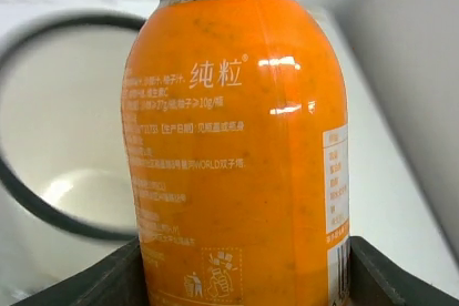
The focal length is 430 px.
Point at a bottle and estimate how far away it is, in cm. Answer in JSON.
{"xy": [235, 111], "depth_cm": 9.4}
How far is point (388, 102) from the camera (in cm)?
86.4
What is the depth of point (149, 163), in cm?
10.4
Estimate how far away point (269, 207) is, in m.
0.101
